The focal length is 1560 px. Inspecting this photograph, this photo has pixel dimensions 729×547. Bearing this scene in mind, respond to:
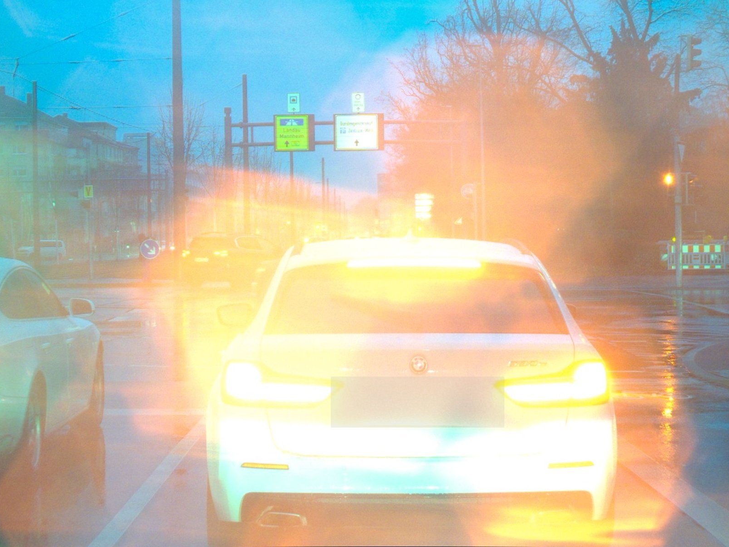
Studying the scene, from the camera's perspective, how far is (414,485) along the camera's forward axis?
613 centimetres

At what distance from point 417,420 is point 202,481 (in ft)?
2.91

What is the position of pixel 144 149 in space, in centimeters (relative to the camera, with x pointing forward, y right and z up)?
(4814, -677, 380)

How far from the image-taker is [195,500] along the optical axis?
6.12 m

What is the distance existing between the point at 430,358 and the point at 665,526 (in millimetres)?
1131

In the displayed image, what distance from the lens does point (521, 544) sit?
615 centimetres

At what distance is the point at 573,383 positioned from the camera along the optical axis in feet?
20.4

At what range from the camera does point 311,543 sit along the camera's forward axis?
6.19 meters

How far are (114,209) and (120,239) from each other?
0.93 metres

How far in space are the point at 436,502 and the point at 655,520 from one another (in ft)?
2.84

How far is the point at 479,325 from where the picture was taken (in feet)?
20.6

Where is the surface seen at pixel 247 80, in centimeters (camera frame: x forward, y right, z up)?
(7233, -542, 885)

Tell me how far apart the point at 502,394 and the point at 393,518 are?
66 centimetres

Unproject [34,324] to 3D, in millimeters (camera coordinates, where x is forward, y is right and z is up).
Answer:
(9534, -2006, -310)

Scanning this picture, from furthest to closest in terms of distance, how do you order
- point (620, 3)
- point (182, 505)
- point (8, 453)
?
1. point (620, 3)
2. point (8, 453)
3. point (182, 505)

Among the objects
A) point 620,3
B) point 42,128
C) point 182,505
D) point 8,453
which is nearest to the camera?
point 182,505

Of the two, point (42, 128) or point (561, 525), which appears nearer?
point (561, 525)

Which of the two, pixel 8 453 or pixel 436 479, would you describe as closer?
pixel 436 479

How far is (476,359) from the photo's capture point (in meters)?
6.21

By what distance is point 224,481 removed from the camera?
6.18 metres

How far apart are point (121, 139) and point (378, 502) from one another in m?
42.8

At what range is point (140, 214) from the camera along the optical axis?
4823cm

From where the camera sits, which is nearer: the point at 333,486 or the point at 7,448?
the point at 333,486
